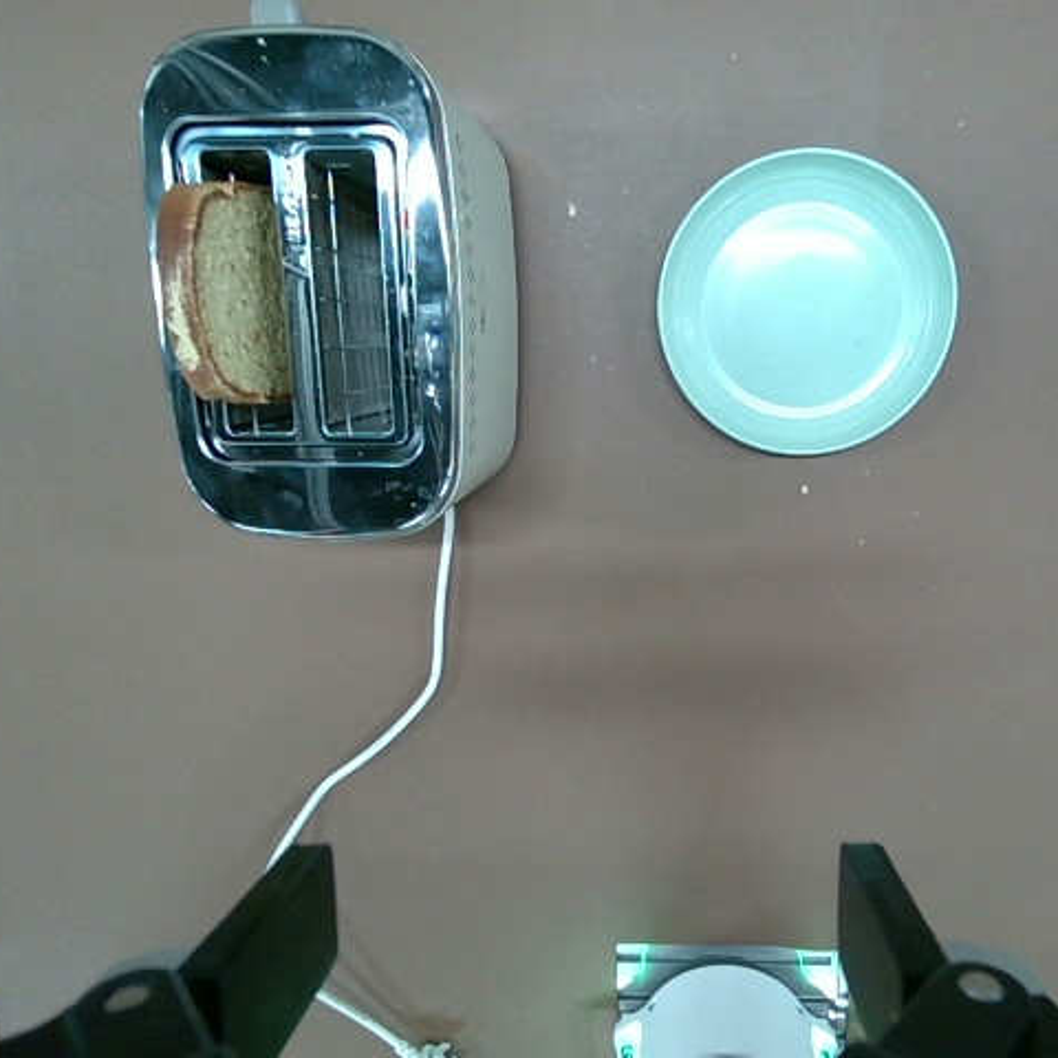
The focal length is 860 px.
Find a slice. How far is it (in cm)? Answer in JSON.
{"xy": [232, 287], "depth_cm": 40.9}
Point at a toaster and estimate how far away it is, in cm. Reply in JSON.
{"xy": [470, 287], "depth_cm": 45.5}
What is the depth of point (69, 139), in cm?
58.3
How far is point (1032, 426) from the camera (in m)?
0.605
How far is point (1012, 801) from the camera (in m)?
0.671
